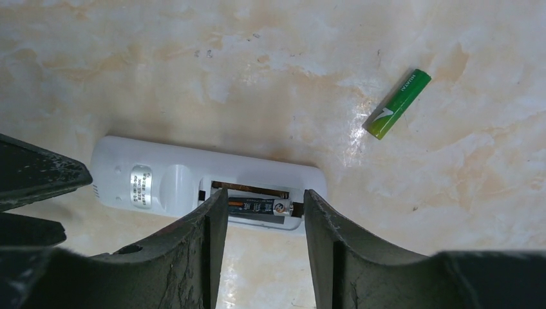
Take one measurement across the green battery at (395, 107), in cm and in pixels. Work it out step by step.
True size ≈ 4.3 cm
Endpoints: (373, 134), (424, 72)
Size in the image = √((424 − 373)² + (134 − 72)²) = 80 px
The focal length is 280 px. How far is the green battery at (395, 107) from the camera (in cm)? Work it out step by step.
Distance = focal length × true size / size in the image = 280 × 4.3 / 80 = 15.1 cm
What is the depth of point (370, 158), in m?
0.17
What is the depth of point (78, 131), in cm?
17.2
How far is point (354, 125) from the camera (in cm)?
16.8
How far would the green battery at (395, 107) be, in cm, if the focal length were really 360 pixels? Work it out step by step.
Distance = focal length × true size / size in the image = 360 × 4.3 / 80 = 19.4 cm
